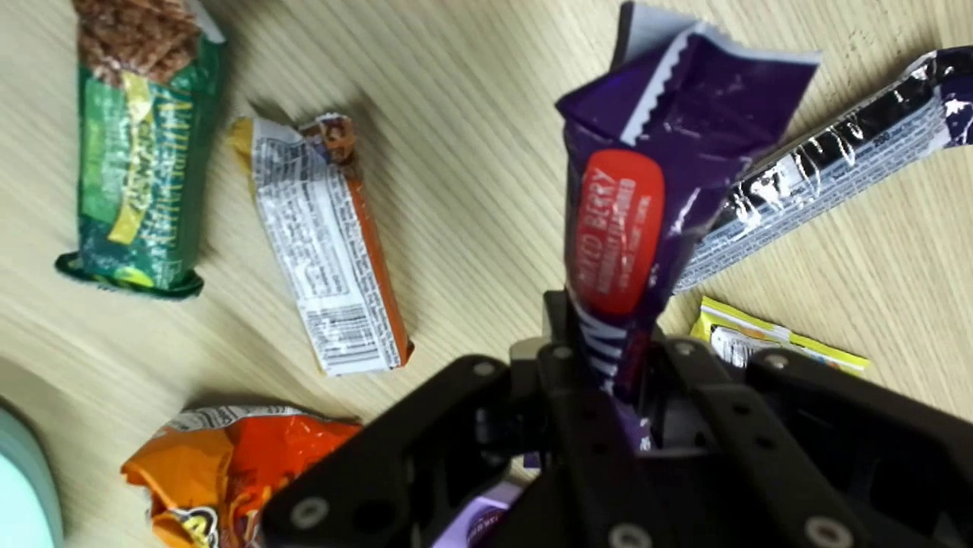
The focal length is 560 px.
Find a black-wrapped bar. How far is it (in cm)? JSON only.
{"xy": [828, 175], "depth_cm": 22.8}
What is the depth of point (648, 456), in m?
0.10
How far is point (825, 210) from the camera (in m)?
0.24
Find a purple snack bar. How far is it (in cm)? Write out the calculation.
Position in the image: (684, 144)
Endpoints: (564, 137), (712, 223)
Size in pixels = sqrt((712 - 564)^2 + (223 - 137)^2) = 171 px
Physical size: about 3.6 cm
Depth = focal length * physical size / size in pixels = 560 * 3.6 / 171 = 11.8 cm
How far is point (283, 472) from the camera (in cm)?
28.2
